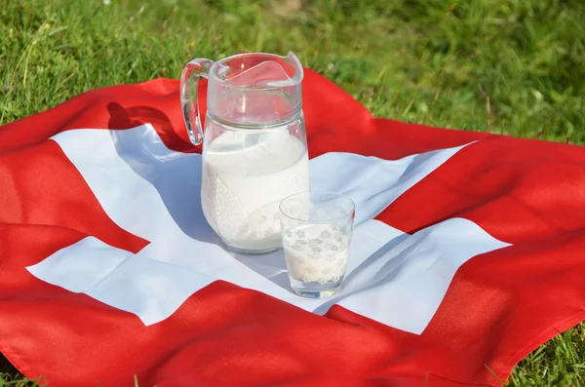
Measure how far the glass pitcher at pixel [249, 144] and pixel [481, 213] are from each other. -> about 29 centimeters
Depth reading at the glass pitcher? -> about 143 centimeters
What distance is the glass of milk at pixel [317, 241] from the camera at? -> about 138 centimeters
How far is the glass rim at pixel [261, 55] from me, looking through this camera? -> about 151 centimeters
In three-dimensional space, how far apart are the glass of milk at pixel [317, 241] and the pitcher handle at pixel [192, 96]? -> about 23 centimeters
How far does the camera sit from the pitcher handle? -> about 149 centimeters
